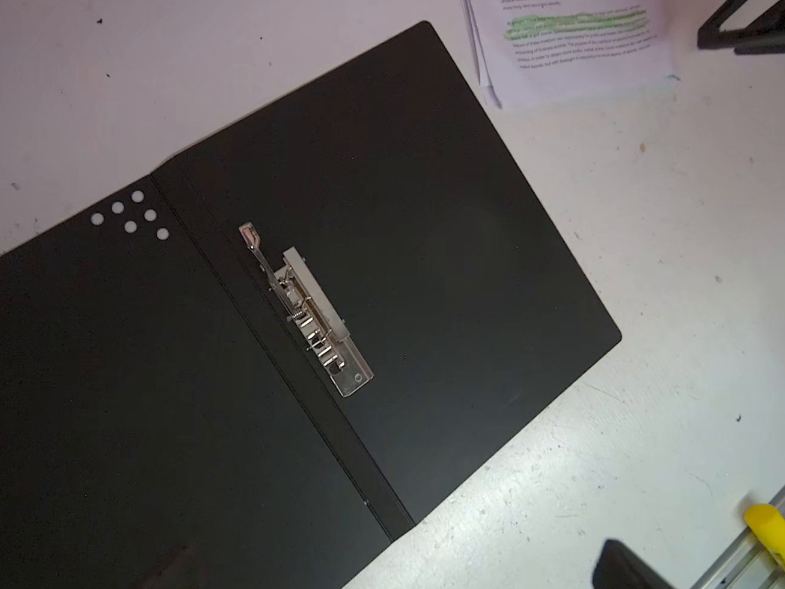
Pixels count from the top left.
From which side of the photo should a sideways-moving cover start so that the green highlighted passage stays visible longer than the silver metal clip bar, left or right?
left

Turn the image upside down: which of the green highlighted passage or the silver metal clip bar would now appear higher?
the silver metal clip bar

If this photo were mirrored by mistake, on which side of the green highlighted passage would the silver metal clip bar appear, left or right?
right

If the photo is cropped starting at the upper edge, would the green highlighted passage be removed before the silver metal clip bar?
yes

